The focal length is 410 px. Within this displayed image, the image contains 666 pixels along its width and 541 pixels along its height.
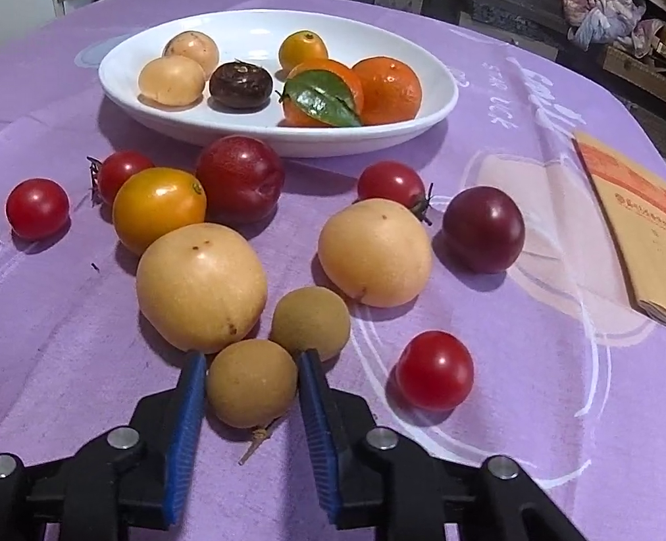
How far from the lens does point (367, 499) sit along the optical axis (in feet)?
0.217

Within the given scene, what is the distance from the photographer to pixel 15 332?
124mm

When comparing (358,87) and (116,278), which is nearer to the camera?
(116,278)

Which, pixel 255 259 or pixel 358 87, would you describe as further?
pixel 358 87

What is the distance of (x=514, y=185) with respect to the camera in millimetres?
244

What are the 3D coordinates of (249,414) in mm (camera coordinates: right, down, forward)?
(-23, 43, 112)

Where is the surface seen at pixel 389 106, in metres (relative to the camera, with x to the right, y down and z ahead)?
(0.035, -0.092, 0.216)

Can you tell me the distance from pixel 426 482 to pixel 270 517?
63mm

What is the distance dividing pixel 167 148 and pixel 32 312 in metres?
0.126

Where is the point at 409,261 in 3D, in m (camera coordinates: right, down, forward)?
(0.028, -0.003, 0.149)

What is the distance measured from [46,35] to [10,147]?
36.1 centimetres

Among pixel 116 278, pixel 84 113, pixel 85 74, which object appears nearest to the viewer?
pixel 116 278

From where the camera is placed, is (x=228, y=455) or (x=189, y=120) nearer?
(x=228, y=455)

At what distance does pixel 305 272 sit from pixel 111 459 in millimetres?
117

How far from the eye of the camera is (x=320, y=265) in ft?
0.536

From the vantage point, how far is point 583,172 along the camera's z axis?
0.930 ft

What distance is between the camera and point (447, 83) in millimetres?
261

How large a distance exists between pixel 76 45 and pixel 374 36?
341mm

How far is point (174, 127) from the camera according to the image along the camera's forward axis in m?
0.180

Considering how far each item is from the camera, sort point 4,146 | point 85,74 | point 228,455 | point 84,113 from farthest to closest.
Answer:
point 85,74
point 84,113
point 4,146
point 228,455

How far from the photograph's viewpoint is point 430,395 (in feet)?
0.412

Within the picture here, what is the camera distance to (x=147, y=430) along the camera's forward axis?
0.077m

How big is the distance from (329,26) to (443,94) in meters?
0.156
